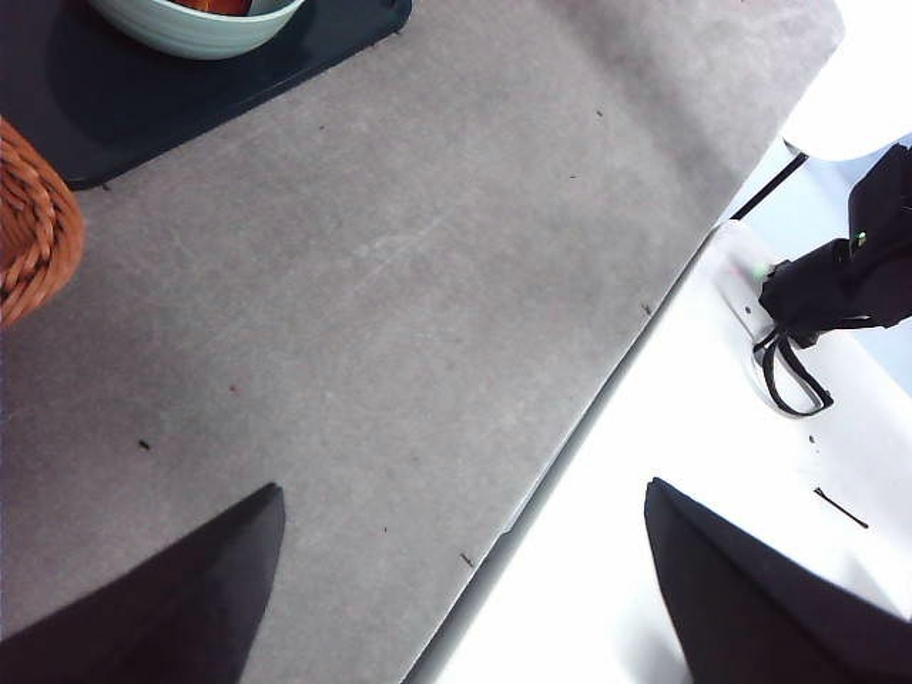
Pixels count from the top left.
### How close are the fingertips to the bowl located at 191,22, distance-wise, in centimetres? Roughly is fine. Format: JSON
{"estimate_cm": 26}

